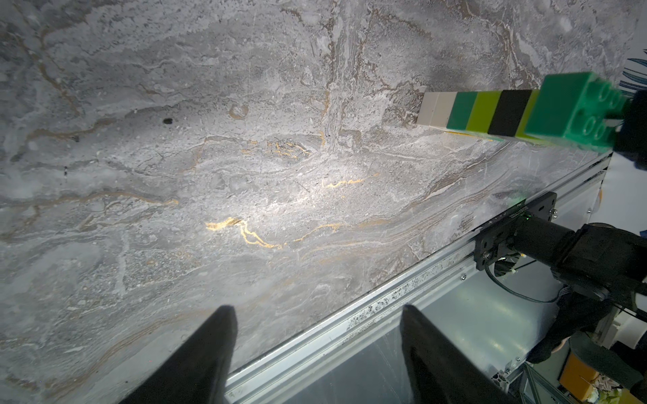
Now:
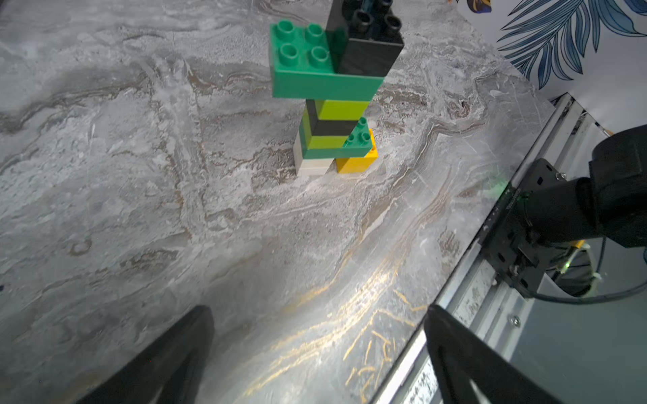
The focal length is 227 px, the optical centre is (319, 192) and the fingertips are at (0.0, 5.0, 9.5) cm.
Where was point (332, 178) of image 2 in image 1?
[436, 141]
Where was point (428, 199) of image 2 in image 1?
[478, 188]
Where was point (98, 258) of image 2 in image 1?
[251, 129]
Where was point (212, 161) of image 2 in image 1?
[365, 72]
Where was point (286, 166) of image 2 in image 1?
[414, 111]
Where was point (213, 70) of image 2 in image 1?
out of view
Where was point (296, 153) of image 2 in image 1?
[425, 102]
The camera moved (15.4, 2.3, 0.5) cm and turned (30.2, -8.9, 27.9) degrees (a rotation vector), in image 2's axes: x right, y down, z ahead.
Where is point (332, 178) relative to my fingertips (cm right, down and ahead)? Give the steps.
Match in image 1: (436, 141)
Lens distortion: small
Without the rotation = (436, 141) rotated by (-30.2, 8.9, -27.9) degrees = (466, 198)
Parallax in x = 466 - 332 = 134 px
Pixels from centre = 466 - 319 = 147 px
Depth = (focal length * move right - pixels from centre * move ahead) / parallax = (227 * 15.4 - 147 * 0.5) / 134 = (3495.8 - 73.5) / 134 = 3422.3 / 134 = 25.5 cm
Right of the camera: about 1.5 cm
Down from the camera: about -1.4 cm
Offset = (right, down, depth) - fingertips = (1.5, -1.4, 25.5) - (0.0, 5.0, 9.5) = (1.5, -6.4, 16.0) cm
Between the fingers? no
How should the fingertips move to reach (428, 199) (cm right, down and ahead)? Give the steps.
Match in image 1: (478, 188)
Lens distortion: small
Without the rotation = (478, 188) rotated by (-30.2, 8.9, -27.9) degrees = (551, 217)
Parallax in x = 551 - 428 = 123 px
Pixels from centre = 551 - 319 = 232 px
Depth = (focal length * move right - pixels from centre * move ahead) / parallax = (227 * 15.4 - 232 * 0.5) / 123 = (3495.8 - 116) / 123 = 3379.8 / 123 = 27.5 cm
Right of the camera = (x - centre x) * depth / focal length = (428 - 319) * 27.5 / 227 = 13.2 cm
Down from the camera = (y - centre y) * depth / focal length = (199 - 192) * 27.5 / 227 = 0.8 cm
Offset = (right, down, depth) - fingertips = (13.2, 0.8, 27.5) - (0.0, 5.0, 9.5) = (13.2, -4.2, 18.0) cm
Between the fingers? no
